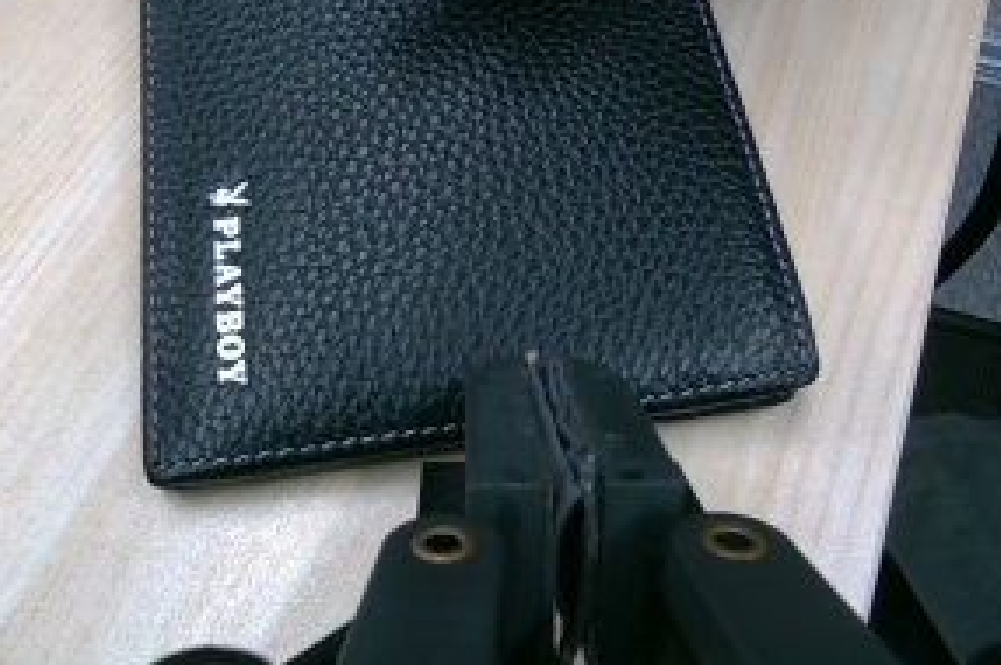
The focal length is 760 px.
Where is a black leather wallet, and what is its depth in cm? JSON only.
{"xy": [456, 187], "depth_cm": 12.0}
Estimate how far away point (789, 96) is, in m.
0.14
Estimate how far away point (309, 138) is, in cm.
12.4
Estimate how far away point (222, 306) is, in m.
0.11
